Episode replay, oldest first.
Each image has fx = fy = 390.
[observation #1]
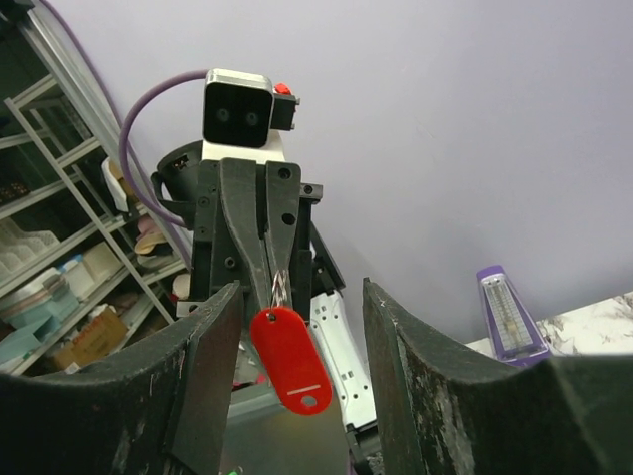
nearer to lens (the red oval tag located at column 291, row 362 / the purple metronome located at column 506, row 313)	The red oval tag.
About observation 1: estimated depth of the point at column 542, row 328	70.4 cm.
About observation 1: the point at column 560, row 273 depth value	71.7 cm.
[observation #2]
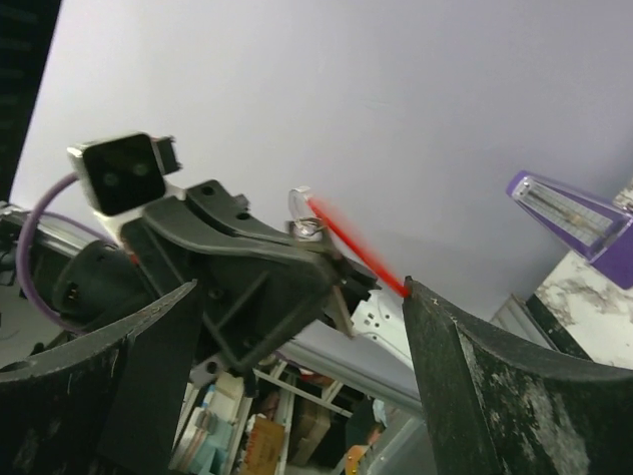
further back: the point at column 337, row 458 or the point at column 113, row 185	The point at column 337, row 458.
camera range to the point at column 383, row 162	66.0 cm.
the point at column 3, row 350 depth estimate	227.0 cm.
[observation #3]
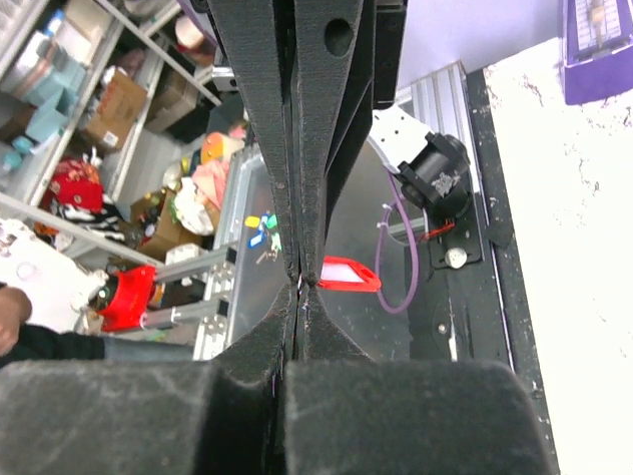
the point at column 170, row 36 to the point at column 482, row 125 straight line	235.0 cm.
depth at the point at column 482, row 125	62.8 cm.
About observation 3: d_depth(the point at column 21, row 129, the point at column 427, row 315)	137.3 cm.
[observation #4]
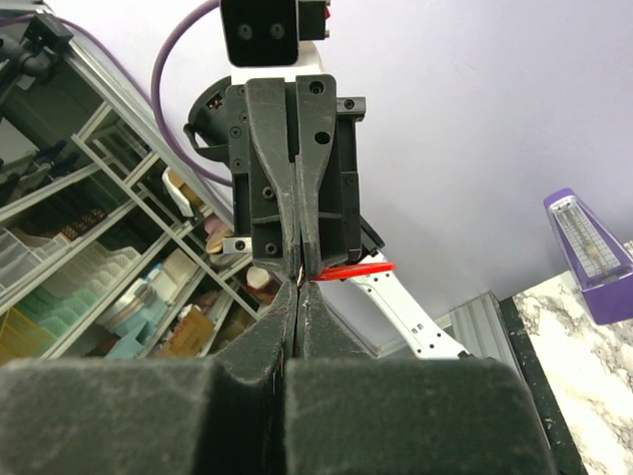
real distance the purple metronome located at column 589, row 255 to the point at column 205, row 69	66.1 cm.
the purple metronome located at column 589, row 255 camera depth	55.0 cm.
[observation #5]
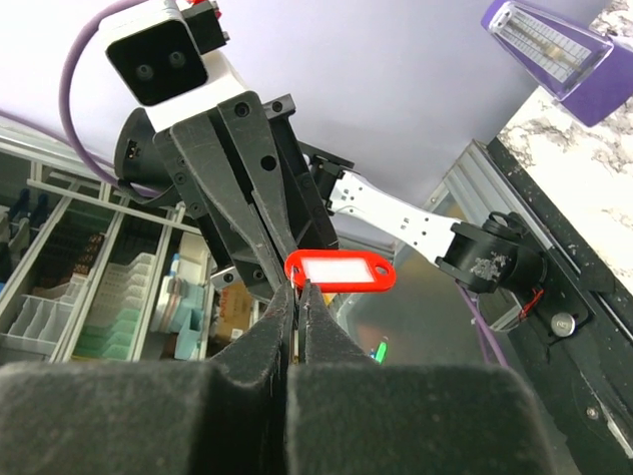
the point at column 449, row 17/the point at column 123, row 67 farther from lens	The point at column 449, row 17.
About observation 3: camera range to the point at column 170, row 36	238.7 cm.
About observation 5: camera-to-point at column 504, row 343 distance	55.3 cm.
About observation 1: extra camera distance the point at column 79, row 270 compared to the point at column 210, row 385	212.3 cm.
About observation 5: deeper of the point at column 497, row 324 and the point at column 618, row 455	The point at column 497, row 324.
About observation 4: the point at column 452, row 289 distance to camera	80.7 cm.
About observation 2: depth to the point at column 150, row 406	10.2 cm.
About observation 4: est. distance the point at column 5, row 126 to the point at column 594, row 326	324.6 cm.
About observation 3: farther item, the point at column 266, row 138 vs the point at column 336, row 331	The point at column 266, row 138.
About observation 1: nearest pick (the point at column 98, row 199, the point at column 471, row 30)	The point at column 471, row 30.
